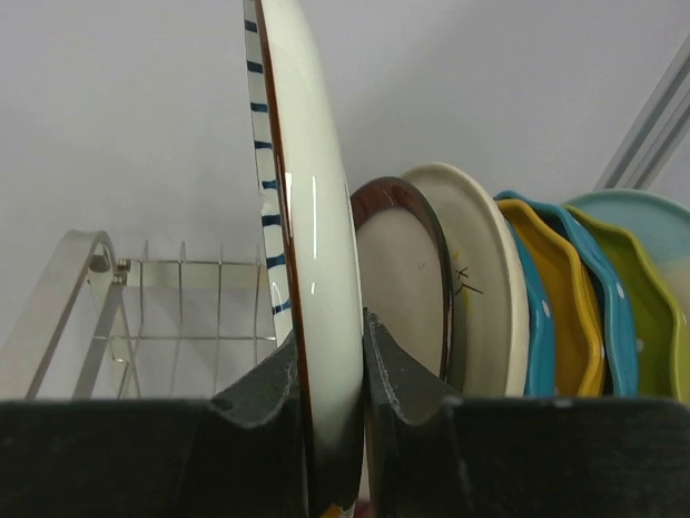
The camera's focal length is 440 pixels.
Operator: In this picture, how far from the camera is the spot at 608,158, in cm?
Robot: 40.5 centimeters
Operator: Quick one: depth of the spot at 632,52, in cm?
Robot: 34.4 centimeters
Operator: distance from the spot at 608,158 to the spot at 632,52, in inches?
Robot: 3.7 inches
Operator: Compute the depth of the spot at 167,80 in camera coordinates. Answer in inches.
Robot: 11.4 inches
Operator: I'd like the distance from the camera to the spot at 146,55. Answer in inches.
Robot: 11.0 inches
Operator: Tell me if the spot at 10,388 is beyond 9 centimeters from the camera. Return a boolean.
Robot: true
